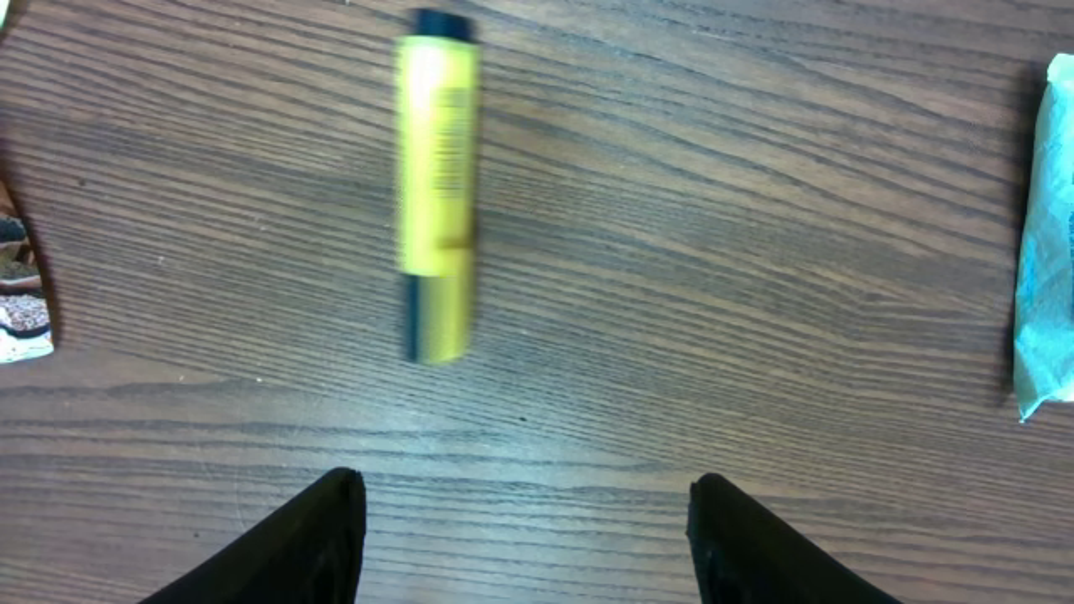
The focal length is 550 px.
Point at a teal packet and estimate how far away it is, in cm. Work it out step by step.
Position in the image: (1046, 265)
Endpoints: (1043, 94), (1043, 401)
Size in pixels = 401 - 94 = 307 px
Real size: about 10.8 cm
Distance = focal length * real size / size in pixels = 550 * 10.8 / 307 = 19.3 cm
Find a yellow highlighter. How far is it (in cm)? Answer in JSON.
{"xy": [438, 51], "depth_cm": 18.1}
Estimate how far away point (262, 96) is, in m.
0.192
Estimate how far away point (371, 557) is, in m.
0.250
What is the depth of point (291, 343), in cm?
22.0
